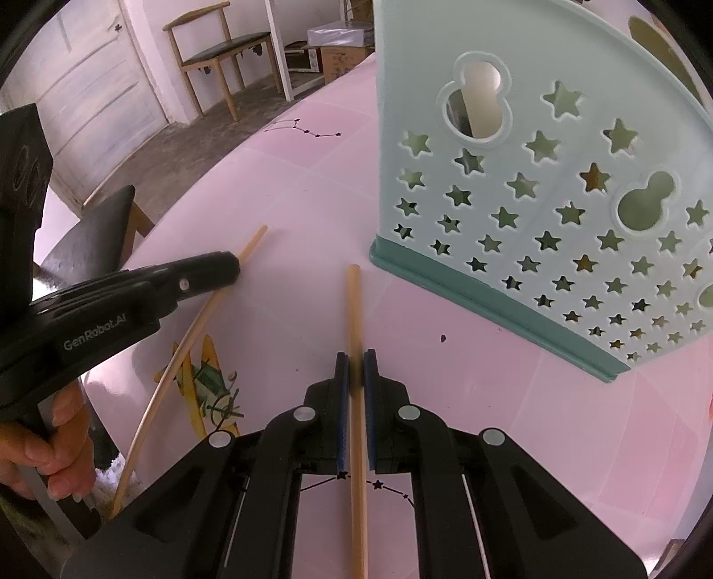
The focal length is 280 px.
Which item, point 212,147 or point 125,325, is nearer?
point 125,325

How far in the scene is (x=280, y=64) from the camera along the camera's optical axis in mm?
918

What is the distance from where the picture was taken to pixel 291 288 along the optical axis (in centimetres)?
13.2

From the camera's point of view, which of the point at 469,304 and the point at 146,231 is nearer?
the point at 469,304

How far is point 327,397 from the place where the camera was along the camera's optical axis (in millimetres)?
87

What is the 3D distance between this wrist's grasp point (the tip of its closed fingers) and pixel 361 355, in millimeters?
18

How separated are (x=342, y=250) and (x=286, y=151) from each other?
103mm

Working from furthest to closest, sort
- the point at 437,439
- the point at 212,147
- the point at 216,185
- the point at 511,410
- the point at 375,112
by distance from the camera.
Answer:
1. the point at 212,147
2. the point at 375,112
3. the point at 216,185
4. the point at 511,410
5. the point at 437,439

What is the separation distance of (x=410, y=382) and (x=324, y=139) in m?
0.18

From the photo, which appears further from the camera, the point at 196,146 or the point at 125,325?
the point at 196,146

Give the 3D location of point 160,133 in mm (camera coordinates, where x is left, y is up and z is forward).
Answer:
(1213, 1009, 1167)

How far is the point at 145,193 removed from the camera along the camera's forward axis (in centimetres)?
90.7

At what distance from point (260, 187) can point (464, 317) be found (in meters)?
0.15

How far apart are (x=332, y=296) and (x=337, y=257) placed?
0.072 ft

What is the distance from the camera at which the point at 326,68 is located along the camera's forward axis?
94.0 centimetres

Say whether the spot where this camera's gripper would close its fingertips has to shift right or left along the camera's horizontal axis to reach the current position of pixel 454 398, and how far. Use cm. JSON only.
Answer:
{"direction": "right", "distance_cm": 4.1}

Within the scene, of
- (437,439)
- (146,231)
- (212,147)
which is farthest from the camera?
(212,147)

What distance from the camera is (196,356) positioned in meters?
0.12

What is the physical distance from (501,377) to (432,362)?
3.4 cm

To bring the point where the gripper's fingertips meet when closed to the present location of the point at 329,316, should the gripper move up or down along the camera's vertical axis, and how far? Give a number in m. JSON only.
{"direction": "up", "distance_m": 0.026}

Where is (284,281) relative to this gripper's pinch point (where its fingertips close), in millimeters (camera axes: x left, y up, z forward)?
(36, 43, 5)

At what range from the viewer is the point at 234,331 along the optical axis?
0.405ft

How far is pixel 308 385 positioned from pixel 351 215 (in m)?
0.09

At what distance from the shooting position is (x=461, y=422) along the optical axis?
101 millimetres

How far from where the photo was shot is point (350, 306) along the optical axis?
4.90 inches

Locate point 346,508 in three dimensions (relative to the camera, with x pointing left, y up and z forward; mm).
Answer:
(3, -89, 88)

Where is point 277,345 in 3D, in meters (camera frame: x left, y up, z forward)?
(0.035, -0.023, 0.120)
